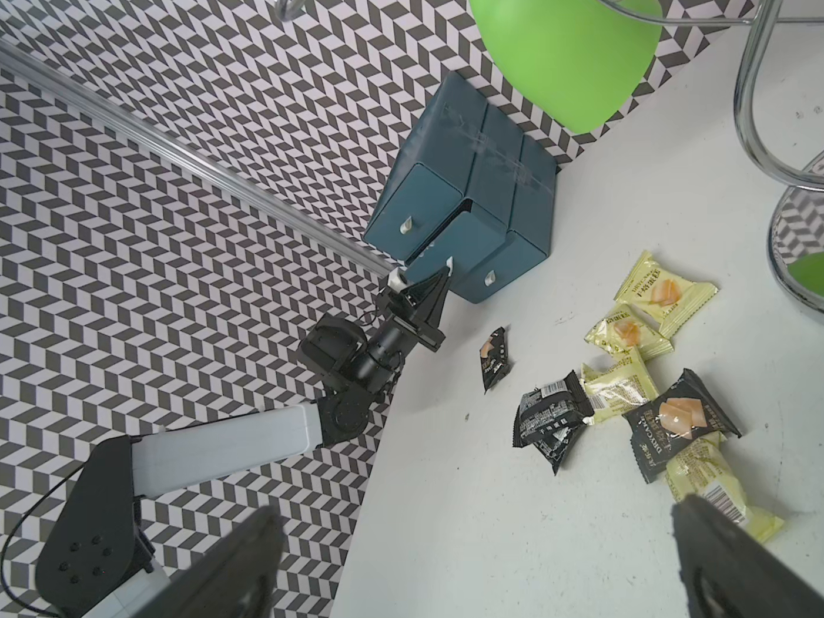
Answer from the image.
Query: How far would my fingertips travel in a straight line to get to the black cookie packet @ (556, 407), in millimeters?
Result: 286 millimeters.
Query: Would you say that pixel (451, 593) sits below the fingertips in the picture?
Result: Yes.
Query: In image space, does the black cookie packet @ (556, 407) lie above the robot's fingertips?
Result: Yes.
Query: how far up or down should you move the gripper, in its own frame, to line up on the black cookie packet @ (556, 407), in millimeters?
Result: Down 164 millimeters.
